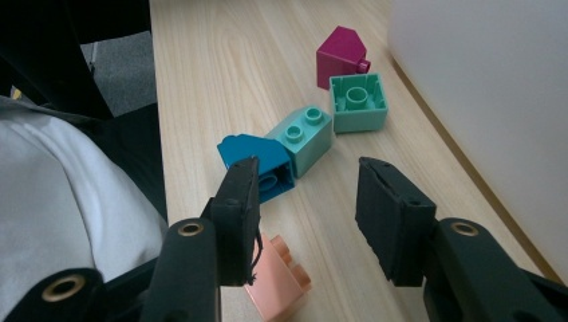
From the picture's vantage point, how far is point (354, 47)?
0.189 meters

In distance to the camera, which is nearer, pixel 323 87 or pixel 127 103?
pixel 323 87

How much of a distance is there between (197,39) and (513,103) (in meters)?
0.245

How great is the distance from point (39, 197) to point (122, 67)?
4.180 feet

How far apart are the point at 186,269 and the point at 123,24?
123.8 cm

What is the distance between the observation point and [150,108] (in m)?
0.347

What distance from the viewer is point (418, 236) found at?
7.3 cm

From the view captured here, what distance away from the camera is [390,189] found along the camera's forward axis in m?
0.080

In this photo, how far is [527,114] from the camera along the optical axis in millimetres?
116

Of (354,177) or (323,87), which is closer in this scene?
(354,177)

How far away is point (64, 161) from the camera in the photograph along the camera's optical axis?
0.238m

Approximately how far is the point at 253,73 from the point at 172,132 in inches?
3.12

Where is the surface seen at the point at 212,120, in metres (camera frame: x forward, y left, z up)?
(0.213, 0.052, 0.030)

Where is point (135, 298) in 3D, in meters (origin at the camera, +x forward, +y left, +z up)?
(0.064, 0.033, -0.030)

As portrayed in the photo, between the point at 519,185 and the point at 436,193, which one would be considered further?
the point at 436,193

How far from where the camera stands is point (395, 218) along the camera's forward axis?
0.074 m

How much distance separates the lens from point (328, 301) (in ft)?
0.464
